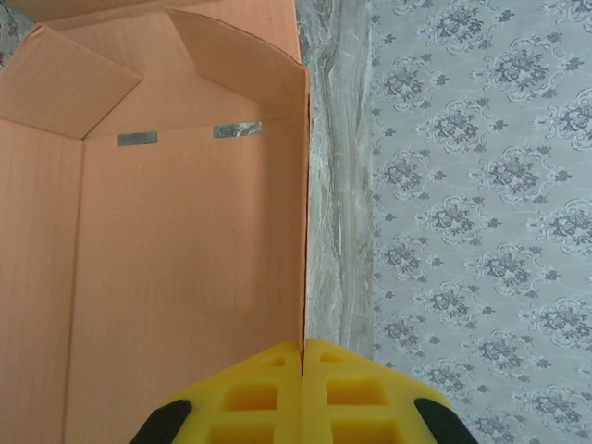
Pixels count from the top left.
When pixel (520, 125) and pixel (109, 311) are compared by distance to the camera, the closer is pixel (109, 311).
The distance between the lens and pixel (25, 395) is 5.4 inches.
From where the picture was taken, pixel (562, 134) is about 15.4 inches away.
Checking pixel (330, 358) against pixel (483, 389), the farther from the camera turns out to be pixel (483, 389).
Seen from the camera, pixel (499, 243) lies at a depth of 17.5 inches.
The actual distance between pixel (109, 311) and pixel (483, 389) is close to 20.3 inches.
